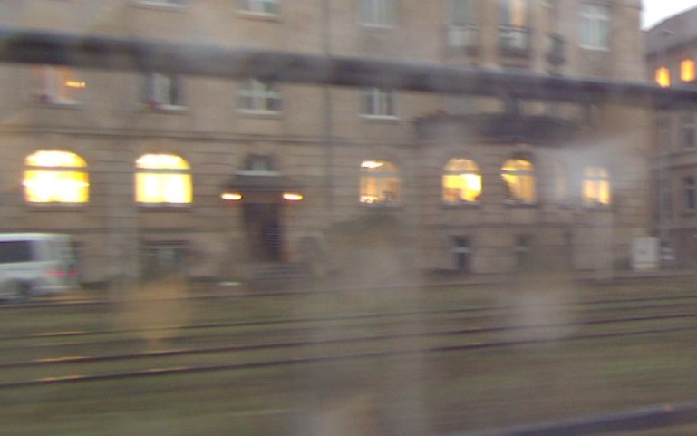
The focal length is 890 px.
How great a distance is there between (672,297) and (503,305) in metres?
2.61

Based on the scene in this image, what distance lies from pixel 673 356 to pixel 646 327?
2.44 m

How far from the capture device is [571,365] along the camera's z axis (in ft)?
19.8

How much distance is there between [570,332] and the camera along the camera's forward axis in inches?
323

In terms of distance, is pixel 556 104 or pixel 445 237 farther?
pixel 556 104

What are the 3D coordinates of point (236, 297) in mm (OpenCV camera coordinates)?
(-1746, 1271, 15567)

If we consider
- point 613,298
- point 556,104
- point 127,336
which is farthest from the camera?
point 556,104

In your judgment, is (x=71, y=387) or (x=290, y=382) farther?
(x=71, y=387)

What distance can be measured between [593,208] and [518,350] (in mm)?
35944

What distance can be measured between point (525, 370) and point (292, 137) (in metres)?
32.1

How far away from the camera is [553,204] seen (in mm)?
38687

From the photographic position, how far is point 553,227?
38.5 meters

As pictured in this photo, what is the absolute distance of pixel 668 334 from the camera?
749 cm

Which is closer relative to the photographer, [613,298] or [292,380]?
[292,380]

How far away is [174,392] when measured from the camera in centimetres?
629

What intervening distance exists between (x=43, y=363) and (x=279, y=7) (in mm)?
5662

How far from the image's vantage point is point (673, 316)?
9.62 metres

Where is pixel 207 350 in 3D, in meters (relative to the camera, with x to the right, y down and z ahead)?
(-1.22, 1.16, 8.61)

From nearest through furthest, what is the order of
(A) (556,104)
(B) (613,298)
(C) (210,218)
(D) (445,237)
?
(C) (210,218), (D) (445,237), (B) (613,298), (A) (556,104)

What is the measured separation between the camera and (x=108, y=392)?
605 cm

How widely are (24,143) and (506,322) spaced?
93.6 feet

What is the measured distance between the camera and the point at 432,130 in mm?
2129

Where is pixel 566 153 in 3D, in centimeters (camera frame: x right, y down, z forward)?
(998, -288, 4002)
